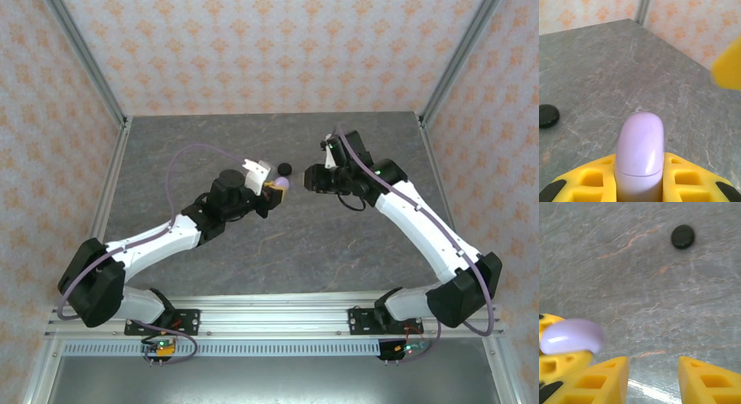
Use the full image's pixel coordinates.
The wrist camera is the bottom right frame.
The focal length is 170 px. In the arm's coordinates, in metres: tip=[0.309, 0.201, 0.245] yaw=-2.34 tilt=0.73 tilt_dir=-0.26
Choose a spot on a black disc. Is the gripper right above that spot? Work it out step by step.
Black disc: pixel (683, 237)
Spot straight below the gripper: (703, 340)
Error right in the picture ≈ -0.025 m
Error up in the picture ≈ 0.200 m
Picture right, in the arm's axes = (cos(yaw), sin(yaw)) = (cos(-2.34), sin(-2.34)) = (-0.696, -0.718)
Picture up, in the arm's axes = (-sin(yaw), cos(yaw)) = (0.718, -0.696)
Move = error right × picture right + error up × picture up = -0.025 × (-0.696, -0.718) + 0.200 × (0.718, -0.696) = (0.161, -0.121) m
Goal = tip + move = (0.309, 0.201) + (0.161, -0.121) = (0.470, 0.080) m
Distance to move = √(0.161² + (-0.121)²) = 0.201 m
Lined up (within 0.02 m)? 0.201 ≥ 0.02, so no
